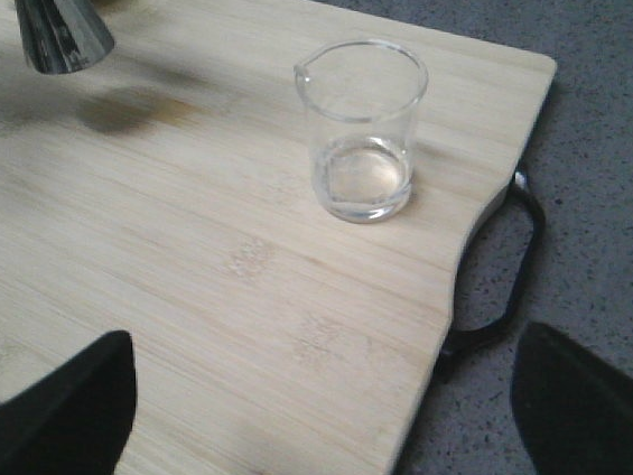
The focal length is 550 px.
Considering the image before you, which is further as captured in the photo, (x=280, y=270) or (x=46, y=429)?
(x=280, y=270)

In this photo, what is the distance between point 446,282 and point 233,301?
8.3 centimetres

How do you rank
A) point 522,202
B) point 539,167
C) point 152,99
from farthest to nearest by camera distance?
1. point 152,99
2. point 539,167
3. point 522,202

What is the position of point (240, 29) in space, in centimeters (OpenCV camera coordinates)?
(-4.6, -12.6, 33.0)

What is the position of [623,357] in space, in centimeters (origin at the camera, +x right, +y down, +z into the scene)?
(11.7, 4.6, 20.9)

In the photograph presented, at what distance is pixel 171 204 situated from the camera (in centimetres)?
24.7

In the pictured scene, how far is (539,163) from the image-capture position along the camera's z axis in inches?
10.76

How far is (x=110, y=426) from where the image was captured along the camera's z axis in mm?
102

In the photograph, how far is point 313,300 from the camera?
0.696 feet

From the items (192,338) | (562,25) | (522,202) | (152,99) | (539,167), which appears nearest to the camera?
(192,338)

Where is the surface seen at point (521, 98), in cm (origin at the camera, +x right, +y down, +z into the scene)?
(10.5, -7.1, 27.7)

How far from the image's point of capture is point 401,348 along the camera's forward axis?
0.20 m

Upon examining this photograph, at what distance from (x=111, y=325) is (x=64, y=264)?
0.128ft

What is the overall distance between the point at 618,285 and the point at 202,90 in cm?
22.3

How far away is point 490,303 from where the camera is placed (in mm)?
226

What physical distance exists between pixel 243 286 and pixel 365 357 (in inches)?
2.21

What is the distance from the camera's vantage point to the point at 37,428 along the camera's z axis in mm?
80

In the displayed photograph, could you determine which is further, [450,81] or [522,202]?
[450,81]

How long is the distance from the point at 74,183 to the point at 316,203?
0.372ft

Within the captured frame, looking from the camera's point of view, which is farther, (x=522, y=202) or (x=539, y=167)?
(x=539, y=167)

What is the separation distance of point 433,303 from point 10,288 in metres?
0.17

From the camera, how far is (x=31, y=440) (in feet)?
0.25

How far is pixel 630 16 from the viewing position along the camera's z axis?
1.136 ft
